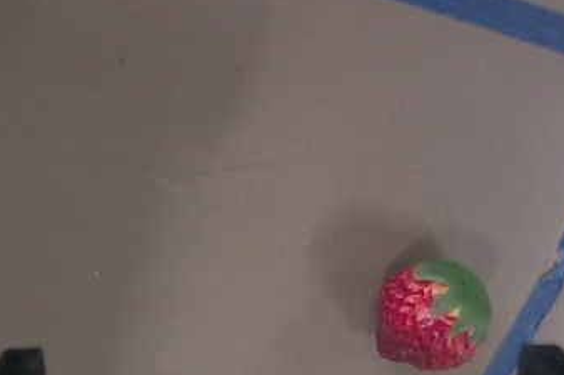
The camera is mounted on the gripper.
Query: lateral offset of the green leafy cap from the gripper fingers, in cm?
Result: Right 5.6 cm
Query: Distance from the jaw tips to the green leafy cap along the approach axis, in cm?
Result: 6.3 cm
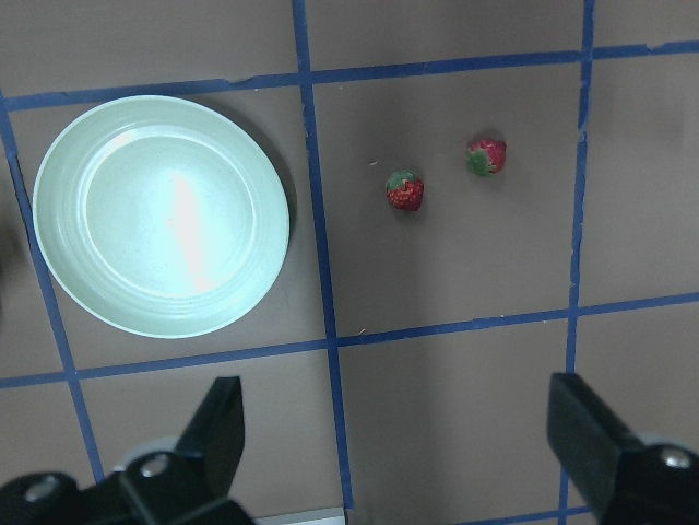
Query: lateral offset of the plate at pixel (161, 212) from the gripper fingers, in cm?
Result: Left 18.1 cm
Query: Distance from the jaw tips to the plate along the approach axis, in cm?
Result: 27.2 cm
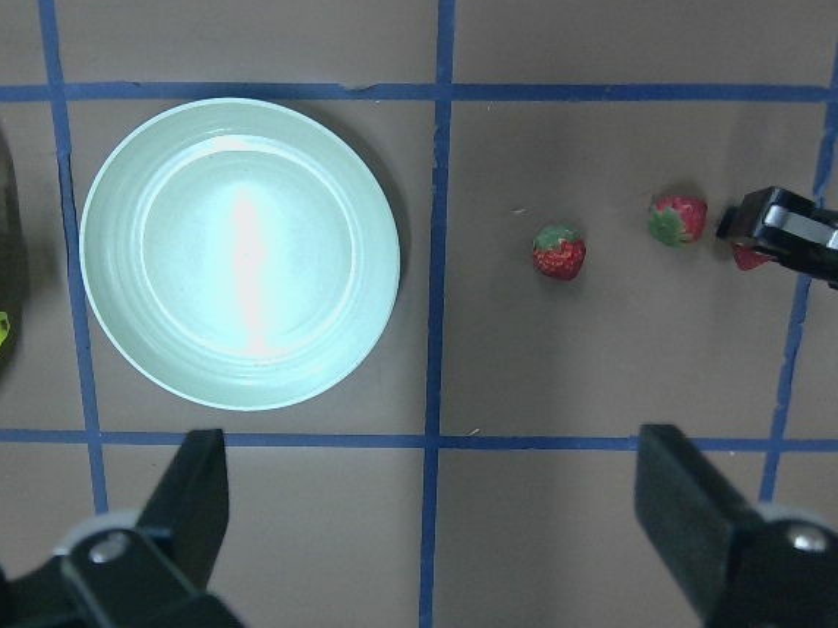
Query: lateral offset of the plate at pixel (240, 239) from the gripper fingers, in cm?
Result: Left 10.7 cm
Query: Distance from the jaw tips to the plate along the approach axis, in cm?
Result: 28.3 cm
